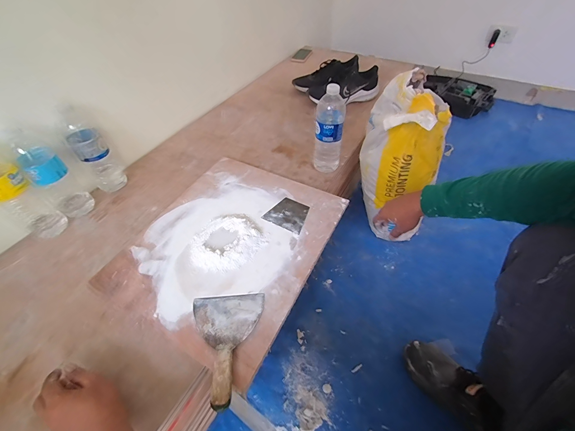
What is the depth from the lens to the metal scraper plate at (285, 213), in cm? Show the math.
Opposite edges: (262, 216), (300, 233)
Actual span across the line of sight ≈ 11.0 cm
Span in pixels = sqrt((300 - 262)^2 + (233 - 216)^2) = 42 px
Focal length ≈ 270 px
Depth = focal length * actual span / span in pixels = 270 * 11.0 / 42 = 70.7 cm
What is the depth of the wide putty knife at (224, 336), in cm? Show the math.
Opposite edges: (216, 296), (226, 408)
Actual span across the line of sight ≈ 20.6 cm
Span in pixels = sqrt((226 - 216)^2 + (408 - 296)^2) = 112 px
Depth = focal length * actual span / span in pixels = 270 * 20.6 / 112 = 49.7 cm
